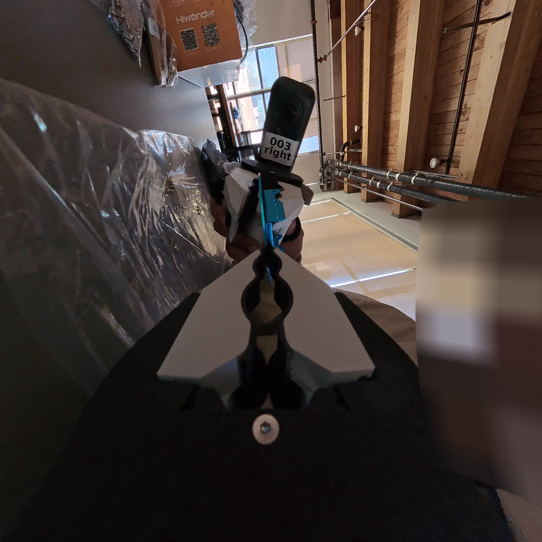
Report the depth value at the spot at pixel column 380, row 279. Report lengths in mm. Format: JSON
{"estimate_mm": 2830}

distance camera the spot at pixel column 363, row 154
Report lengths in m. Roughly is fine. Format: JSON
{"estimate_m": 4.59}

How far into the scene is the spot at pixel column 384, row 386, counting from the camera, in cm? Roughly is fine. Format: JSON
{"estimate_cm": 6}

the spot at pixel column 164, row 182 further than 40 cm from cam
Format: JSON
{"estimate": false}

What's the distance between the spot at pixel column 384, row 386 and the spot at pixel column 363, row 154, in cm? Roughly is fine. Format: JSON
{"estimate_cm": 544}

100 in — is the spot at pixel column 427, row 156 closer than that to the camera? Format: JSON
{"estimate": false}

